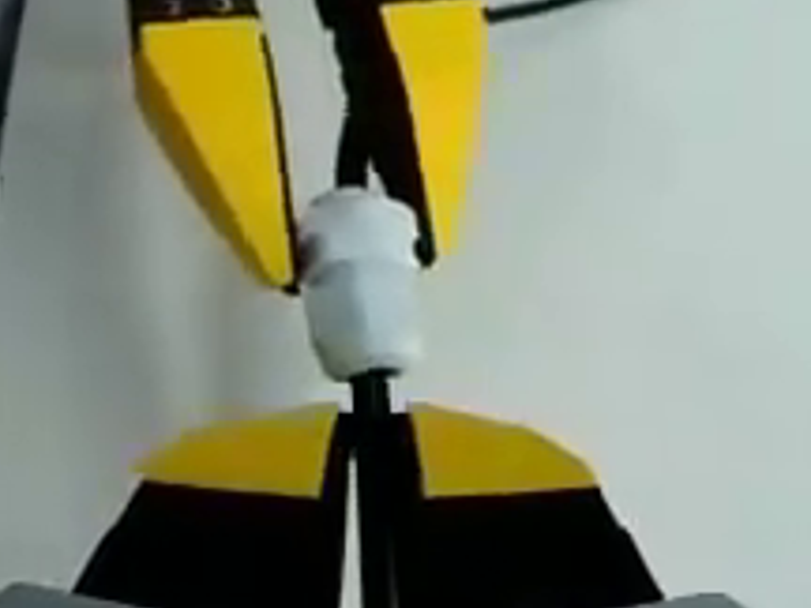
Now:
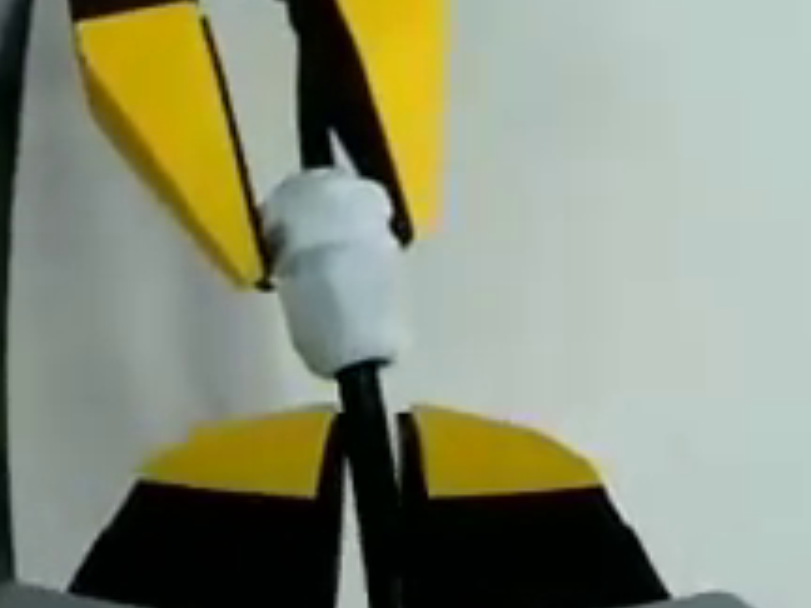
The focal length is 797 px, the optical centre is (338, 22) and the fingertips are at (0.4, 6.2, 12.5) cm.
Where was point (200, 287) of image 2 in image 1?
[228, 289]
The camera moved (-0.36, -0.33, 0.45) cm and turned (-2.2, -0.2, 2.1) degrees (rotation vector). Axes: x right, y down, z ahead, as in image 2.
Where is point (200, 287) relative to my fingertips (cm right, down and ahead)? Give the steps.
Same point in image 1: (228, 289)
Lens distortion: too large to triangulate
Depth ≈ 23.1 cm
Right of the camera ≈ -4.2 cm
Down from the camera ≈ 8.1 cm
Offset = (right, down, depth) − fingertips = (-4.2, 8.1, 23.1) − (0.4, 6.2, 12.5) = (-4.6, 1.9, 10.6) cm
Is that point where the fingertips would close? no
